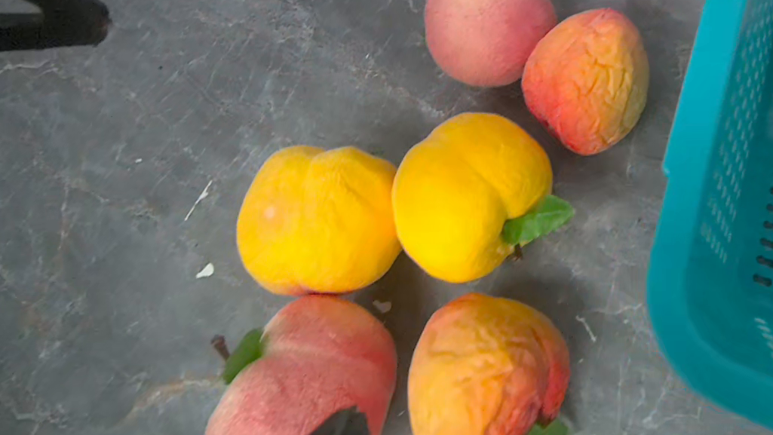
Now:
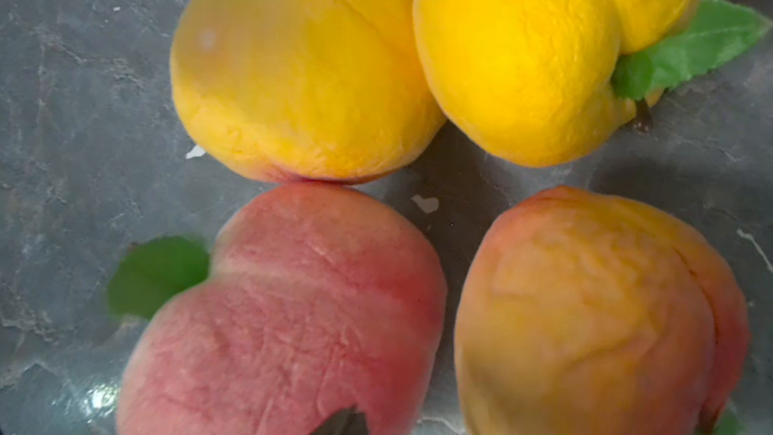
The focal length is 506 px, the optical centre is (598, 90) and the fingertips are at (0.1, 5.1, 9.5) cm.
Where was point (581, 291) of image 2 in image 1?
[477, 348]
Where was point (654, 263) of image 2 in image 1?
[516, 333]
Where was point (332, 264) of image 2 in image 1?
[338, 343]
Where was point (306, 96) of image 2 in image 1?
[329, 246]
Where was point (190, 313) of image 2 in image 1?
[263, 371]
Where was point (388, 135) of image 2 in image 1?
[370, 266]
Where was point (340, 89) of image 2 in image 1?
[348, 241]
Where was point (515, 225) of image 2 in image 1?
[444, 316]
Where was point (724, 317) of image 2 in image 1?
[553, 361]
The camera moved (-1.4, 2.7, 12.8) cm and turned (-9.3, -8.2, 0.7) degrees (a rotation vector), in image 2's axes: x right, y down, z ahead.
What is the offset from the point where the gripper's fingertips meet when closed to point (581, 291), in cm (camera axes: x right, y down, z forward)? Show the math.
In image 1: (477, 348)
Lens distortion: small, but non-square pixels can throw off triangulation
Estimated depth ≈ 10.3 cm
Right of the camera ≈ -0.4 cm
Down from the camera ≈ 3.8 cm
From the fingertips = (right, down, depth) - fingertips = (-0.4, 3.8, 10.3) - (0.1, 5.1, 9.5) = (-0.5, -1.3, 0.8) cm
Would the fingertips close on that exact spot? maybe
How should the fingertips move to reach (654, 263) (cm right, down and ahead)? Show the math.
In image 1: (516, 333)
Lens distortion: small
Without the rotation = (516, 333) rotated by (9.3, 8.2, -0.7) degrees = (594, 237)
Parallax in x = 594 - 654 = -60 px
Pixels from centre = 594 - 598 = -4 px
Depth = (focal length × move right - pixels from centre × move ahead) / parallax = (506 × (-1.4) - (-4) × 12.8) / (-60) = (-708.4 - (-51.2)) / (-60) = -657.2 / (-60) = 11.0 cm
Right of the camera ≈ 1.2 cm
Down from the camera ≈ 3.5 cm
From the fingertips = (right, down, depth) - fingertips = (1.2, 3.5, 11.0) - (0.1, 5.1, 9.5) = (1.1, -1.6, 1.5) cm
Would the fingertips close on that exact spot? no
